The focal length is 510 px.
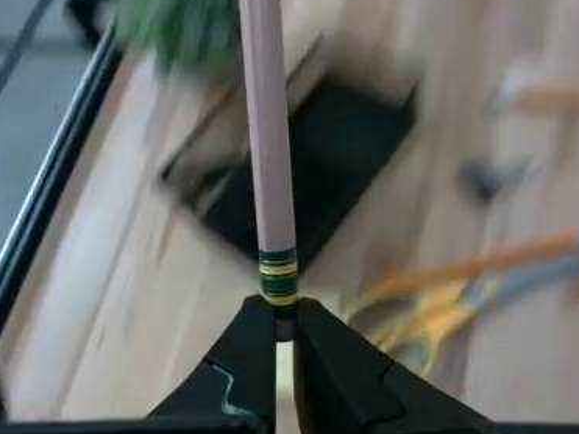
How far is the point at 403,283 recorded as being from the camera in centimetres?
40.1

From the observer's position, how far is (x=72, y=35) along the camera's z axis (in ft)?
6.634

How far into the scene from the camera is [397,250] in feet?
1.357

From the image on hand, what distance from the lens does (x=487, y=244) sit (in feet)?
1.318

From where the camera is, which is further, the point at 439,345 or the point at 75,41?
the point at 75,41

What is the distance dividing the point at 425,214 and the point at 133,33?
306 millimetres

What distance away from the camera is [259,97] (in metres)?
0.094

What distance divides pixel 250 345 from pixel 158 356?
364 mm

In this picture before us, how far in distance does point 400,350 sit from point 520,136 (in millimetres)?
207

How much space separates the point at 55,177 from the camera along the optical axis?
510 millimetres

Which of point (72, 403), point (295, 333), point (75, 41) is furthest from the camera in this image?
point (75, 41)

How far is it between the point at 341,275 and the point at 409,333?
0.071 meters

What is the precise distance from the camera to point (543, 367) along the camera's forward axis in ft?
1.166

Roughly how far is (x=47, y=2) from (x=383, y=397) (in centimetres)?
254.5

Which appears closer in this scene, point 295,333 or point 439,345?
point 295,333

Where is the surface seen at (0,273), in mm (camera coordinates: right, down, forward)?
(-282, 56, 470)

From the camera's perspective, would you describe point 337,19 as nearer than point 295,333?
No

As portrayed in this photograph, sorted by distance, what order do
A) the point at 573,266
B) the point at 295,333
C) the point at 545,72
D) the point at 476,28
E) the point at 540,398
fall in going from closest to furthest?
the point at 295,333, the point at 540,398, the point at 573,266, the point at 545,72, the point at 476,28

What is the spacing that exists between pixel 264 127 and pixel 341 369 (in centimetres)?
4.7

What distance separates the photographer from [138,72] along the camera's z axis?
22.36 inches

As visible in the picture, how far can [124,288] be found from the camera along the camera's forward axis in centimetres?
45.0

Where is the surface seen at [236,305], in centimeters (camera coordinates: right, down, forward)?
(-4.5, 7.4, 42.1)

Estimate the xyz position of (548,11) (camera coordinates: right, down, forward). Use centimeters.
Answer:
(23.6, -18.8, 48.8)
